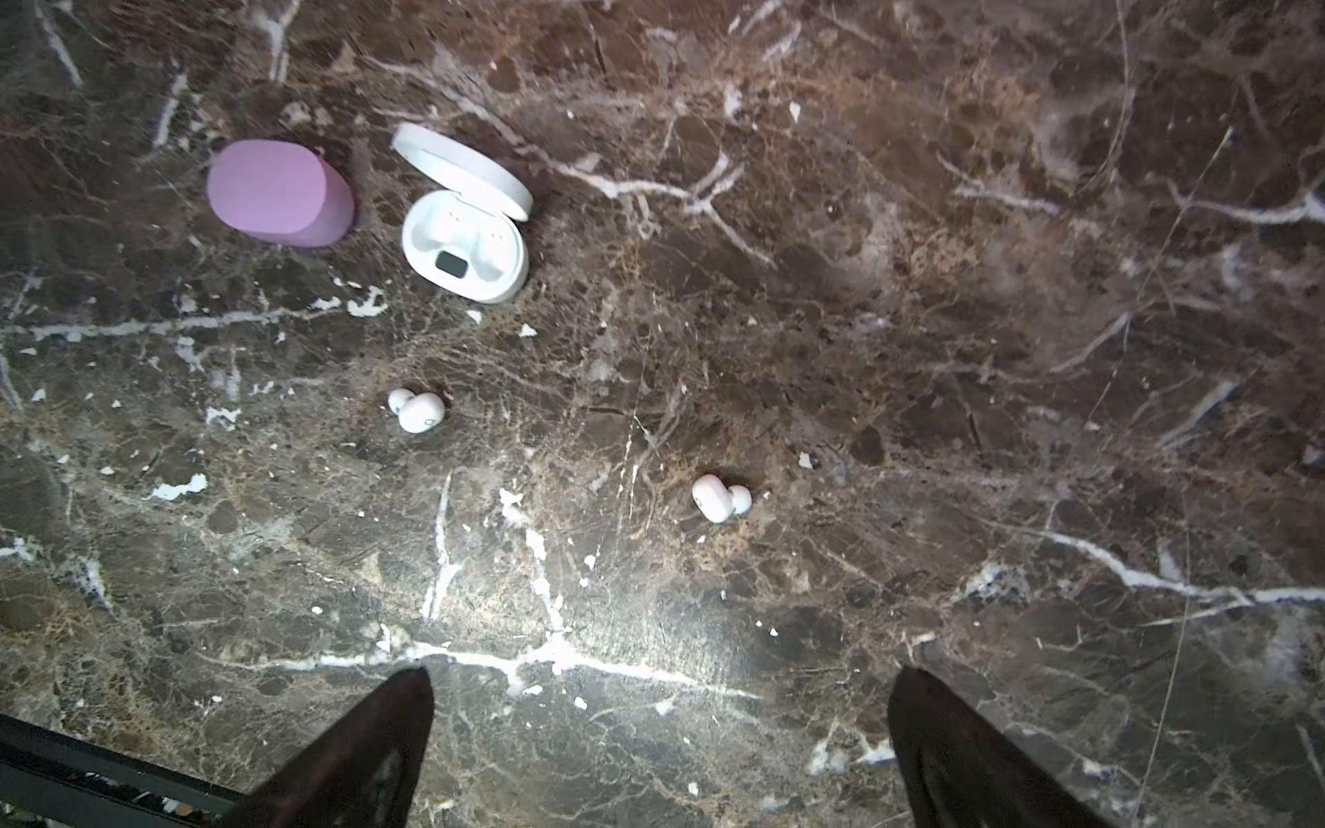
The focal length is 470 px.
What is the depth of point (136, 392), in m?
0.25
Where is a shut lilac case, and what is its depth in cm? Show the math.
Pixel: (280, 194)
Endpoints: (272, 241), (291, 142)
Span in pixels = √((291 − 272)² + (241 − 142)²) = 101 px
True span ≈ 4.4 cm
Depth = focal length × true span / span in pixels = 470 × 4.4 / 101 = 20.5 cm
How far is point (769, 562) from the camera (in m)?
0.23
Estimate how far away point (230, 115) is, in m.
0.24
